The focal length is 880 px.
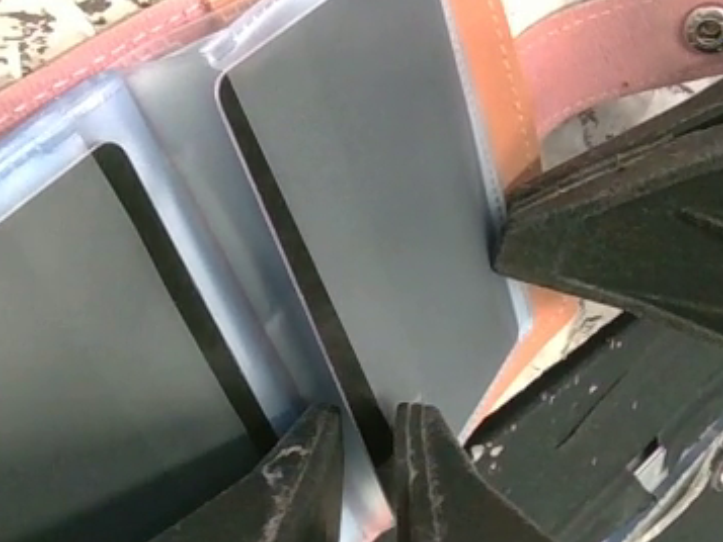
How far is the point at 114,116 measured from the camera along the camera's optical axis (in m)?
0.114

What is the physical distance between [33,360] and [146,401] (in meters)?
0.018

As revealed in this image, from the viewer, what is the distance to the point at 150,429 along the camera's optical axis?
0.124 metres

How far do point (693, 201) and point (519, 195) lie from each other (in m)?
0.034

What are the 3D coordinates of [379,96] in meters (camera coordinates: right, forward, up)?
(0.003, 0.143, 0.028)

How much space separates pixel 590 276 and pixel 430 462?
7.1 centimetres

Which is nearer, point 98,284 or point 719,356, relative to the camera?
point 98,284

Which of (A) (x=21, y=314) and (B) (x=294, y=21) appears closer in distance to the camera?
(A) (x=21, y=314)

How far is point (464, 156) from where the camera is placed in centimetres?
16.1

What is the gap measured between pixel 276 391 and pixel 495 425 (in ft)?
0.245

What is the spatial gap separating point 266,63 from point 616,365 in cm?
14.1

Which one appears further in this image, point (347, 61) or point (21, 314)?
point (347, 61)

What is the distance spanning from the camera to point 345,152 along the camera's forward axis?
0.140m

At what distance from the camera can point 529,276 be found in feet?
0.557

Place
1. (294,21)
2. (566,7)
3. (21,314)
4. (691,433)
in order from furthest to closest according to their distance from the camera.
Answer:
(691,433) → (566,7) → (294,21) → (21,314)

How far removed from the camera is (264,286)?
13.5 centimetres

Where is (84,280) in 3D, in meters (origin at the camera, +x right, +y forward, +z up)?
(-0.035, 0.114, -0.001)

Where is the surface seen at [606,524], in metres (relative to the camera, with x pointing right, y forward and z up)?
(0.069, 0.238, -0.071)

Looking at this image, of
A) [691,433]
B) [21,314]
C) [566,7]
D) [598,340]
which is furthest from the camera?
[691,433]

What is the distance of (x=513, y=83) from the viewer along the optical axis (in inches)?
6.73

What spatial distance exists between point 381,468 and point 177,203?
6.5cm

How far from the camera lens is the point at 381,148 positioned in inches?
5.73

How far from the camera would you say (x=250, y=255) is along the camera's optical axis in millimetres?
132
